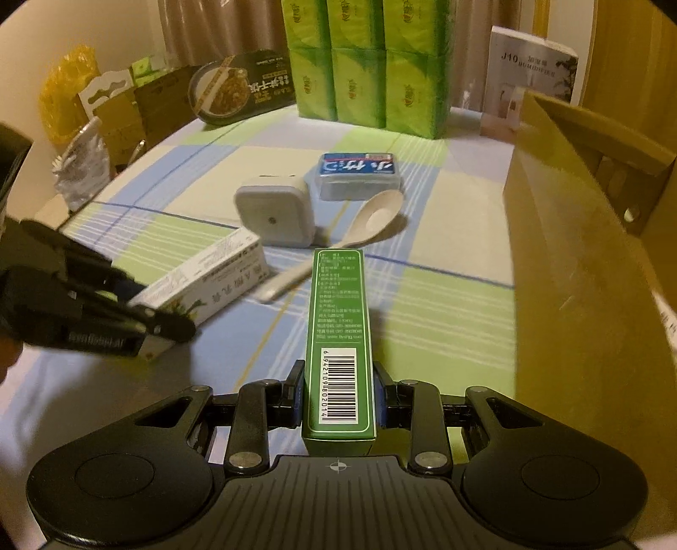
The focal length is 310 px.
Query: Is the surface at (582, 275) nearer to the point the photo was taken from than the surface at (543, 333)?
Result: Yep
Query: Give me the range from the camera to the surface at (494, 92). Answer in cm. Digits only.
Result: 35.3
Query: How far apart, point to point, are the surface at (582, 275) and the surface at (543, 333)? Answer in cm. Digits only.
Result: 4.8
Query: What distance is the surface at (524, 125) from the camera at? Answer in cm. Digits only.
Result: 21.9
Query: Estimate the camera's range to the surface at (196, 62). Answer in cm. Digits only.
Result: 132.3
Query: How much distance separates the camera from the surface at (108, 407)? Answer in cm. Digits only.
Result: 17.9
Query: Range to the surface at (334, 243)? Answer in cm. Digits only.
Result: 27.3
